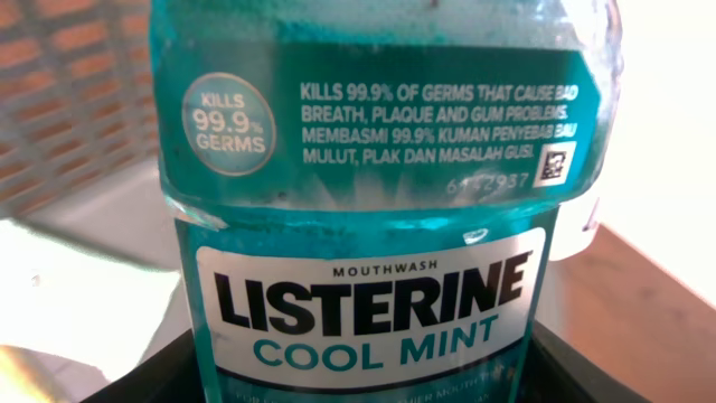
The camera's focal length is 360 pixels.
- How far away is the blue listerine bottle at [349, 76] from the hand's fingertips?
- 6.9 cm
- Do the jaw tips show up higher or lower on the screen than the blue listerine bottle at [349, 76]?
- lower
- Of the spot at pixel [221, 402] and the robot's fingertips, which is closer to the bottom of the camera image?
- the spot at pixel [221, 402]
